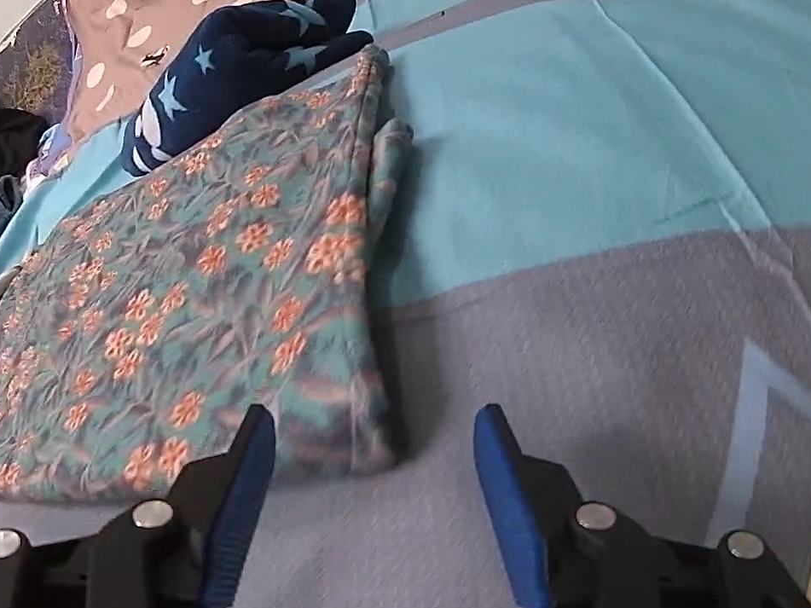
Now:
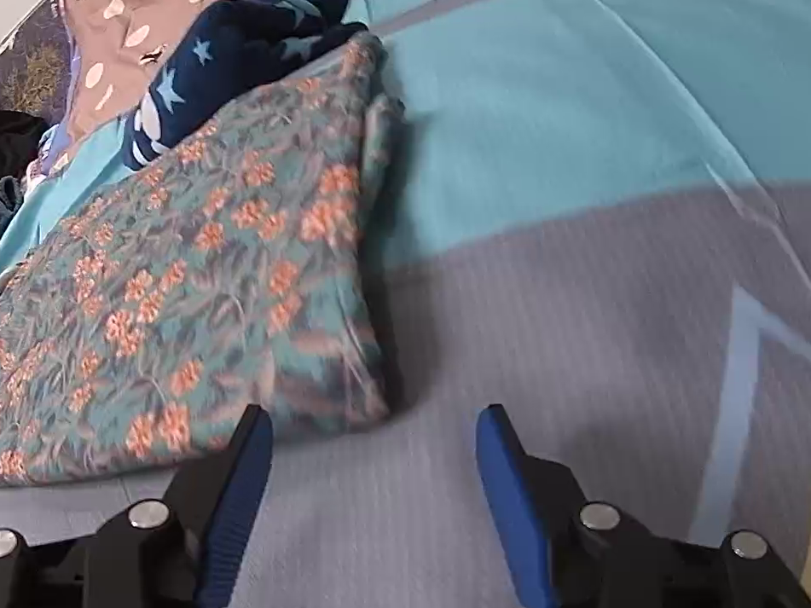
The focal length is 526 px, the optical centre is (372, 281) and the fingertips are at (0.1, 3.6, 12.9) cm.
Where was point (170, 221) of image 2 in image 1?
[172, 235]
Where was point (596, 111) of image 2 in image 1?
[607, 141]
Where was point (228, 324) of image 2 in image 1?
[231, 357]
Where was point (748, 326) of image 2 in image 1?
[757, 383]
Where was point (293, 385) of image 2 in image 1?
[297, 431]
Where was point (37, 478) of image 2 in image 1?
[32, 496]
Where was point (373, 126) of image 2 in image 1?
[382, 155]
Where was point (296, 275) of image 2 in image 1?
[301, 312]
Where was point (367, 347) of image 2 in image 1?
[373, 394]
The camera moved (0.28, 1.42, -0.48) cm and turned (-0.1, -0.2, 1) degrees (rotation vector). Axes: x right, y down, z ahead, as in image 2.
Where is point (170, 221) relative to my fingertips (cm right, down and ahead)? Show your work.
Match in image 1: (172, 235)
Lens distortion: too large to triangulate
Depth by eye ≈ 32.1 cm
Right of the camera ≈ -13.0 cm
Down from the camera ≈ -3.9 cm
Offset = (right, down, depth) - fingertips = (-13.0, -3.9, 32.1) - (0.1, 3.6, 12.9) = (-13.1, -7.5, 19.2) cm
Would closing now pinch that exact spot? no
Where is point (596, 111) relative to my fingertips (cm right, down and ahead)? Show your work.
Match in image 1: (607, 141)
Lens distortion: too large to triangulate
Depth by eye ≈ 21.8 cm
Right of the camera ≈ 10.3 cm
Down from the camera ≈ -7.9 cm
Offset = (right, down, depth) - fingertips = (10.3, -7.9, 21.8) - (0.1, 3.6, 12.9) = (10.2, -11.5, 8.9) cm
Would closing now pinch that exact spot? no
